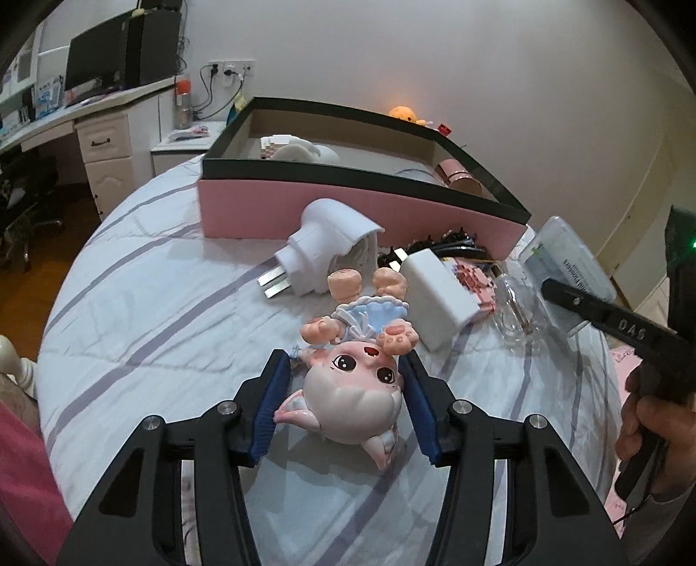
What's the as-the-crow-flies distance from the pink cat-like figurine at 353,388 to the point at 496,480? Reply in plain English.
About 105 mm.

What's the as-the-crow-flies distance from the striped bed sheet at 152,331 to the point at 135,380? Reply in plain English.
About 29 mm.

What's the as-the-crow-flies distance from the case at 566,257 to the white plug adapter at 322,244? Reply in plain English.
About 190 mm.

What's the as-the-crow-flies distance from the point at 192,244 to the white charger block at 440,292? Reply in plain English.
About 160 mm.

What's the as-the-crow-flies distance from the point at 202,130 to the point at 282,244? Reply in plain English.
About 1177 mm.

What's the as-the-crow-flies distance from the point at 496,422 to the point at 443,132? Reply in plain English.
About 1542 mm.

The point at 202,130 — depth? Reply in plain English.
Its depth is about 945 mm.

